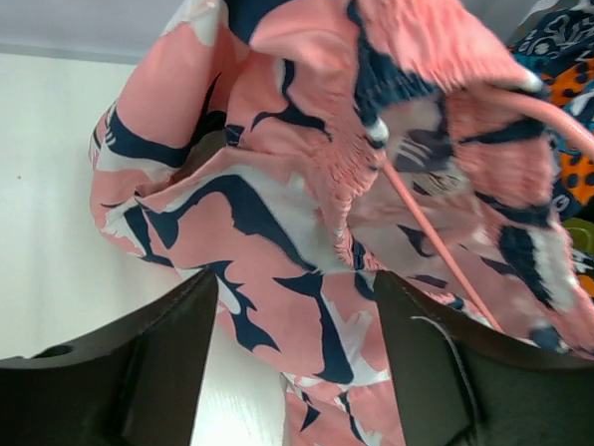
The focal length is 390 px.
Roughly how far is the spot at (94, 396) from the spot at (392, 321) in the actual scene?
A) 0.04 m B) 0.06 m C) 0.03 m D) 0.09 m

D)

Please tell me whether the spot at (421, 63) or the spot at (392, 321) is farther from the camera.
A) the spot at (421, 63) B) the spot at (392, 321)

B)

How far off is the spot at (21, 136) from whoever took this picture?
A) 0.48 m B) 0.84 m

A)

